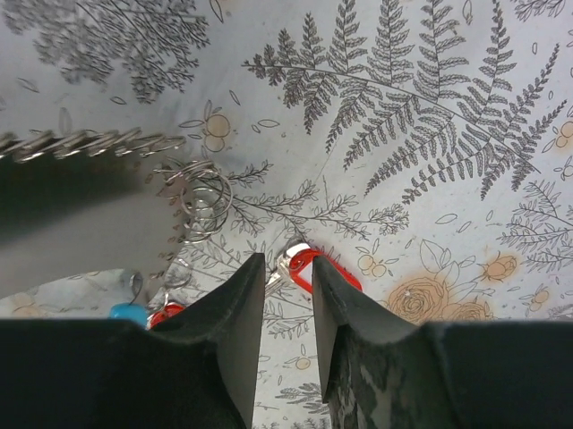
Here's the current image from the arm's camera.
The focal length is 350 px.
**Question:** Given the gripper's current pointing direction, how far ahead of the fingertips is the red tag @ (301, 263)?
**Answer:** 1.7 cm or so.

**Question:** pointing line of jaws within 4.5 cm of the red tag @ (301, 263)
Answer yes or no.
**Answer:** yes

